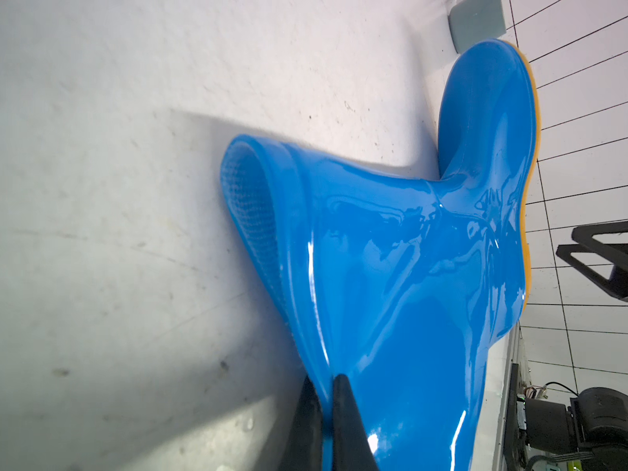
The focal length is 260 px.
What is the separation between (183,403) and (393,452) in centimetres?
9.2

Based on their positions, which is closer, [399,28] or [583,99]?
[399,28]

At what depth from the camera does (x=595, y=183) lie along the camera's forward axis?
0.517 meters

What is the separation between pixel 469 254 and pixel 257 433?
157 millimetres

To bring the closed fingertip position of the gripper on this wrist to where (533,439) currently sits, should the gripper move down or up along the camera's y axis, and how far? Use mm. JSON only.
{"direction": "down", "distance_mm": 222}

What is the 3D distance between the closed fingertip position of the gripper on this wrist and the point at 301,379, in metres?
0.008

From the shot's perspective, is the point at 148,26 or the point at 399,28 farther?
the point at 399,28

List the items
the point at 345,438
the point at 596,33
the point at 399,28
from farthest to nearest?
the point at 596,33 > the point at 399,28 > the point at 345,438

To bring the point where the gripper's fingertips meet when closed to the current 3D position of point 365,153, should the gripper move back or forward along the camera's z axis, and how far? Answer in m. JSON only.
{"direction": "forward", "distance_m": 0.055}

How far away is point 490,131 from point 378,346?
183mm

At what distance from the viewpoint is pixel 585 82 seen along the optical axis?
0.507 meters

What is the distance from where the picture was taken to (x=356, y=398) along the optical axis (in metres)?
0.103

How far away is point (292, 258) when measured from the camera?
7.5cm

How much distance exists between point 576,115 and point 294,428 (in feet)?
2.470

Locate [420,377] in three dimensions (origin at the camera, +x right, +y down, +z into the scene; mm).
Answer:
(51, 64, 125)

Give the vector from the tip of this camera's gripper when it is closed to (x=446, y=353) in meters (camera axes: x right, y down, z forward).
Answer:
(0.068, 0.008, 0.044)

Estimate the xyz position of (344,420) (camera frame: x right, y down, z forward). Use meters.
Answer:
(0.008, 0.047, 0.071)

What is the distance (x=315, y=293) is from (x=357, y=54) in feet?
0.475

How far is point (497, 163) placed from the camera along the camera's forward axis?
0.655ft

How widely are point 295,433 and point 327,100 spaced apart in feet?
0.409

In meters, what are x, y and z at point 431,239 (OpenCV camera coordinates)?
(0.066, 0.002, 0.145)

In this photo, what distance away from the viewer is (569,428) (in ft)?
1.150

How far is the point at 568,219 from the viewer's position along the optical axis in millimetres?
551

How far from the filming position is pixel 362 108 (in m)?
0.154

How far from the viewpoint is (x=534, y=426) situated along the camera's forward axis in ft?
1.219

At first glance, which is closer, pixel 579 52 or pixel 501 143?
pixel 501 143

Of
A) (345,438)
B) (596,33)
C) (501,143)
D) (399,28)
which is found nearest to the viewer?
(345,438)
